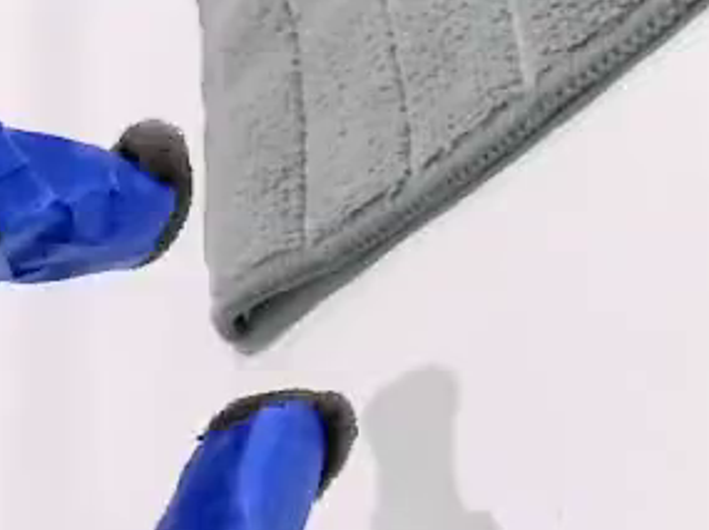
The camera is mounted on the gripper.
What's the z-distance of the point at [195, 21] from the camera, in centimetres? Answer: around 30.0 cm
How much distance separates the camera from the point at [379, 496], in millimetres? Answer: around 183 mm
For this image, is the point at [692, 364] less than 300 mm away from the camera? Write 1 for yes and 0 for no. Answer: 1
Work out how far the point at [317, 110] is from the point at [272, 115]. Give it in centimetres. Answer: around 1.6 cm
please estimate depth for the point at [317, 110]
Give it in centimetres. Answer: around 23.2 cm
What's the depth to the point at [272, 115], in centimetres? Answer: around 24.5 cm
